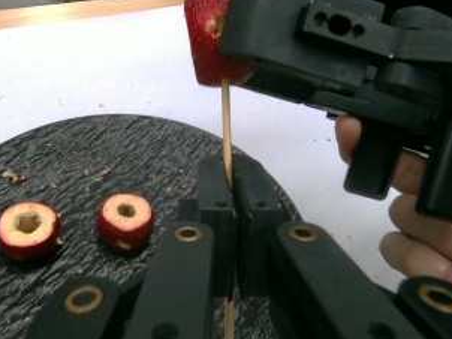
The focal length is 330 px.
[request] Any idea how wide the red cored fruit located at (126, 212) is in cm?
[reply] 2.9 centimetres
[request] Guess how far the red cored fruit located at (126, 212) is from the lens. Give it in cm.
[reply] 18.1 centimetres
